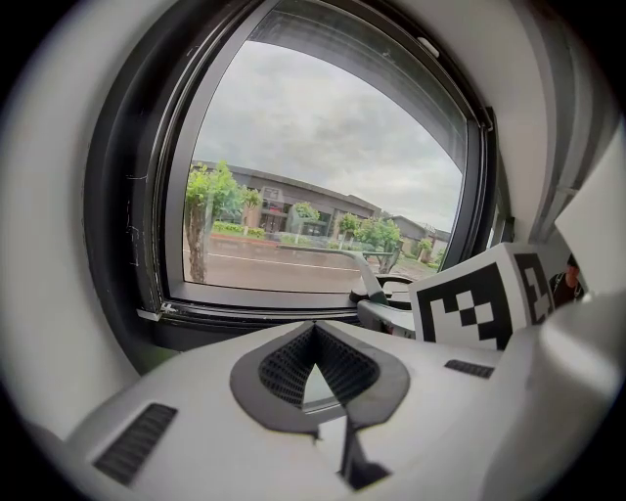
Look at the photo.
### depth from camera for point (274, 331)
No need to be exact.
Depth: 0.09 metres.

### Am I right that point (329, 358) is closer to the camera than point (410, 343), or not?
no

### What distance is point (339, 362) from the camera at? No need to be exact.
Depth: 0.08 metres.

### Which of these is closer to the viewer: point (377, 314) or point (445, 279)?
Point (445, 279).

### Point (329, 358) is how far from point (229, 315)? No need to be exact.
Roughly 0.16 metres in a straight line.

